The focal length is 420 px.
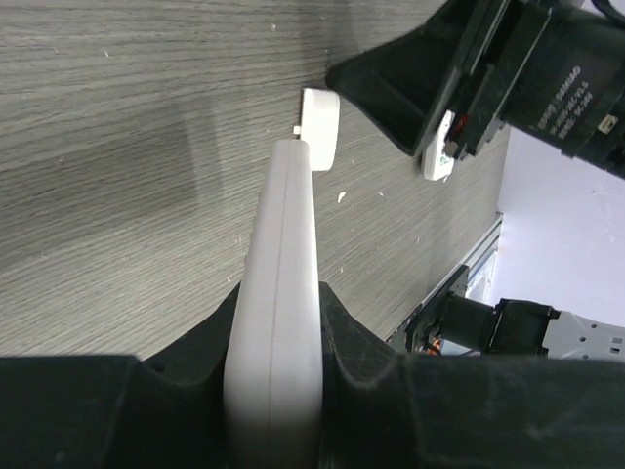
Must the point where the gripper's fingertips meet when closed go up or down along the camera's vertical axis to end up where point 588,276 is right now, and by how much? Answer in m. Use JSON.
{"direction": "down", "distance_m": 0.053}

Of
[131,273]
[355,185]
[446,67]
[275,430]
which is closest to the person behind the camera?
[275,430]

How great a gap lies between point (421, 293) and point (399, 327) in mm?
59

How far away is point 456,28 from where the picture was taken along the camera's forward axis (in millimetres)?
196

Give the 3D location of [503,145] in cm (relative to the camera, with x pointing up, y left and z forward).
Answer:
(14.3, -30.5, 69.3)

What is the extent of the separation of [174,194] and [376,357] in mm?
142

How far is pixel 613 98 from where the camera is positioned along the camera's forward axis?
7.14 inches

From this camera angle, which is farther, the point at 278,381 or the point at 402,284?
the point at 402,284

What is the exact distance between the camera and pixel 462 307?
568 millimetres

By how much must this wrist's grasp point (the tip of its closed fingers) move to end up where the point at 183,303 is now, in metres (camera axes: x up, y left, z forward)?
(-0.016, 0.054, 0.063)

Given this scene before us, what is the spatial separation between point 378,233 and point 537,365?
1.151 feet

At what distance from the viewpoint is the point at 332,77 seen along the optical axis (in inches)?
10.18

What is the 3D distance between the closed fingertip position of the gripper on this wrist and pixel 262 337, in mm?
75

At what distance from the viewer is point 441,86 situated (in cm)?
20.3

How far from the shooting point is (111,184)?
0.166 meters

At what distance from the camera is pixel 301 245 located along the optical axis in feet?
0.336

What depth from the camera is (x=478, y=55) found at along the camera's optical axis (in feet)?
0.620

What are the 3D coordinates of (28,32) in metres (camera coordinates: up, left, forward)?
(0.065, 0.092, 0.130)

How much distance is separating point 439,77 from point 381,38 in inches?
4.51

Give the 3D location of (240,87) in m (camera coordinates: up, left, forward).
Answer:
(0.074, 0.036, 0.210)

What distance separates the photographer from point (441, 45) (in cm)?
20.6

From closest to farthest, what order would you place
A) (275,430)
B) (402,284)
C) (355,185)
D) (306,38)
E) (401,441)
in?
(401,441), (275,430), (306,38), (355,185), (402,284)

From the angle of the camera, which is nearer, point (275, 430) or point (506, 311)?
point (275, 430)

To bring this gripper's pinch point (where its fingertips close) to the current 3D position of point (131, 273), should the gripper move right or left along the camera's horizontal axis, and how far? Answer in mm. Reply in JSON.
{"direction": "left", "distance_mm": 69}

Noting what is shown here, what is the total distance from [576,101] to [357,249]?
0.198m

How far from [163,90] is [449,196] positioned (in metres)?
0.419

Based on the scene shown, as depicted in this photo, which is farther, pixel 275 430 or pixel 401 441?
pixel 275 430
